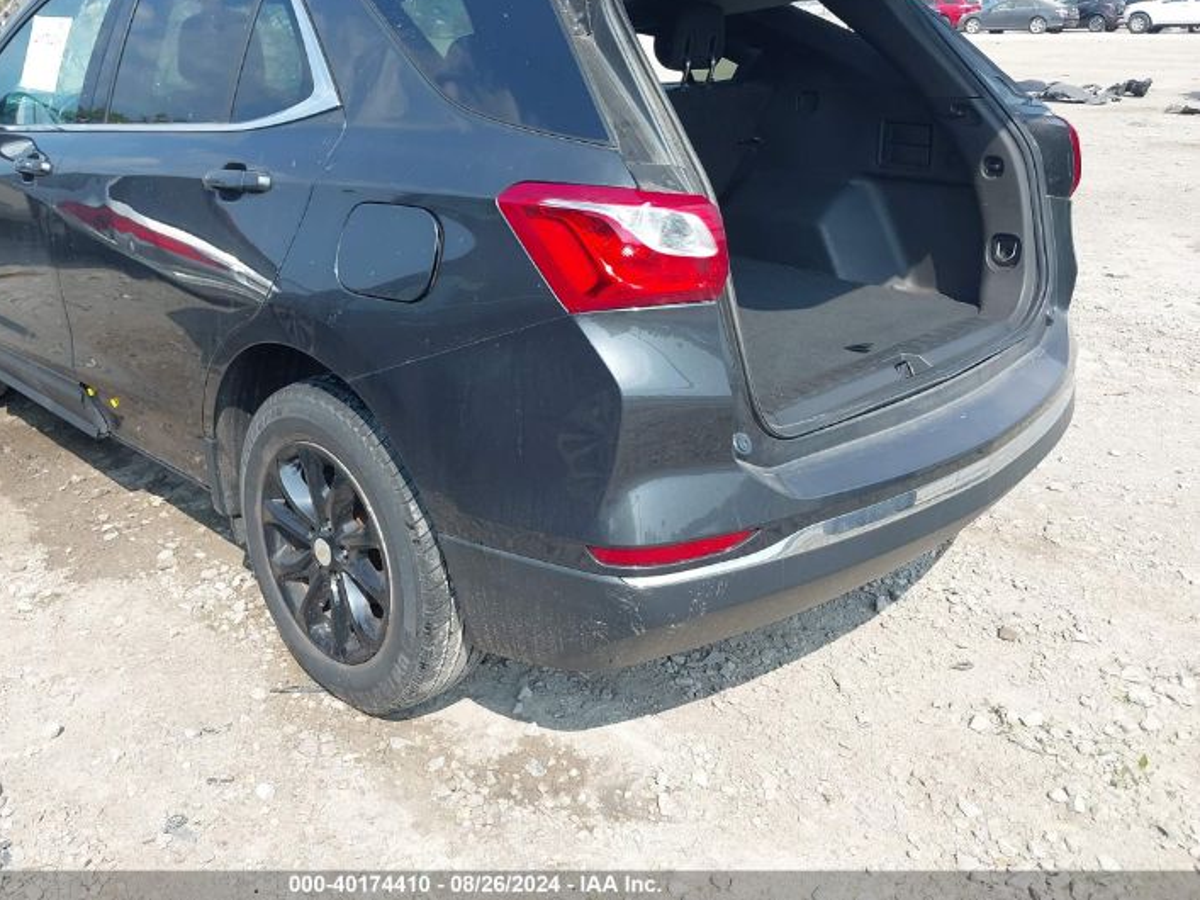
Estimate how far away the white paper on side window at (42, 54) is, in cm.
381.1
